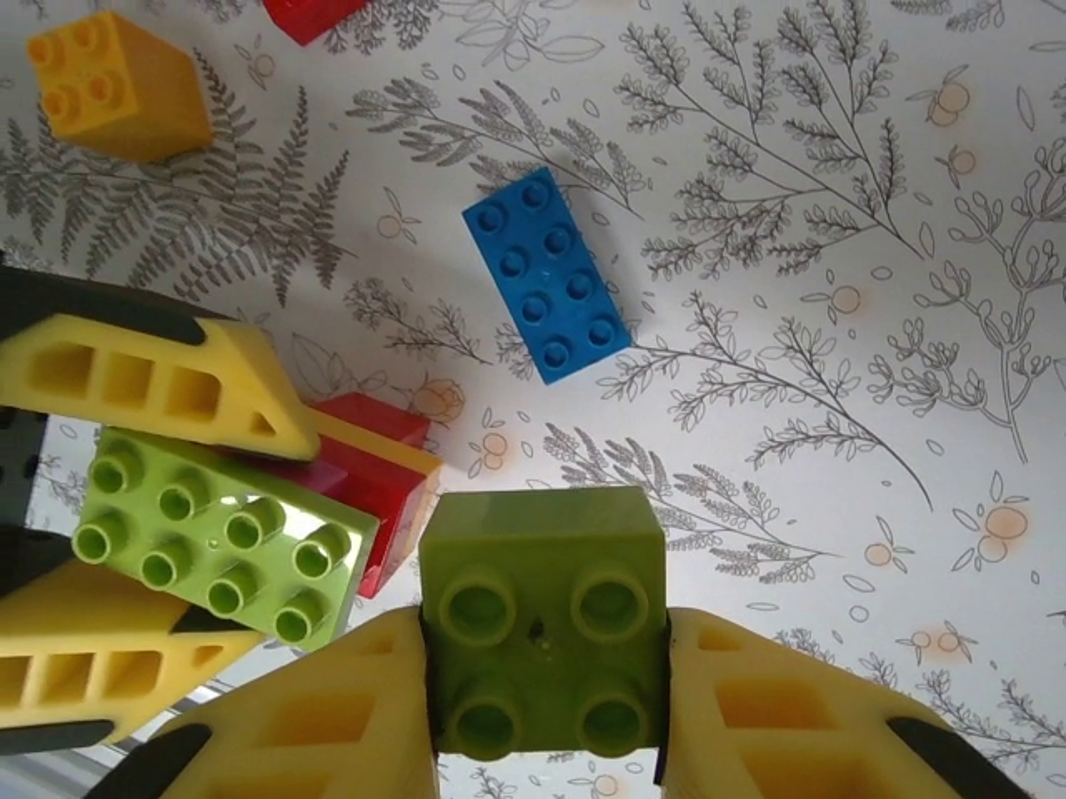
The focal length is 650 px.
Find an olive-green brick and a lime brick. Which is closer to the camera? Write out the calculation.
Olive-green brick: pixel (540, 558), depth: about 8.1 cm
Lime brick: pixel (217, 535), depth: about 13.9 cm
Depths: 8.1 < 13.9
Closer: olive-green brick
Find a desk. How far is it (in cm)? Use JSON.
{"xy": [800, 333], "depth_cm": 22.0}
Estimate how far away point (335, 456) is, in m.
0.172
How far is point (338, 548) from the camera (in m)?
0.137
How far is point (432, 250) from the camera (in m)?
0.233
